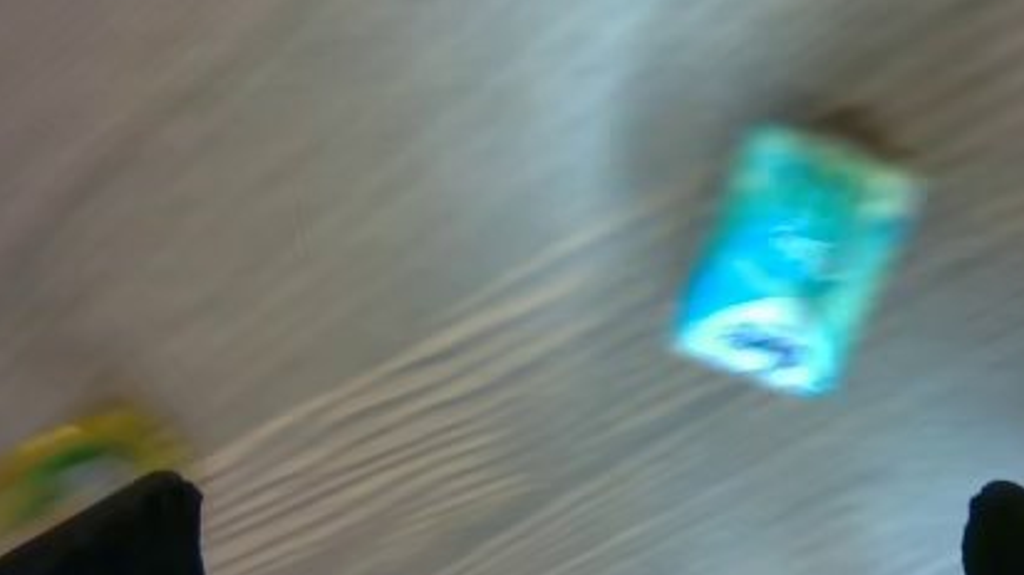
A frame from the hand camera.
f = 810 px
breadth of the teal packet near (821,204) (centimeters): 4.8
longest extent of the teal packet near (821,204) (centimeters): 7.2
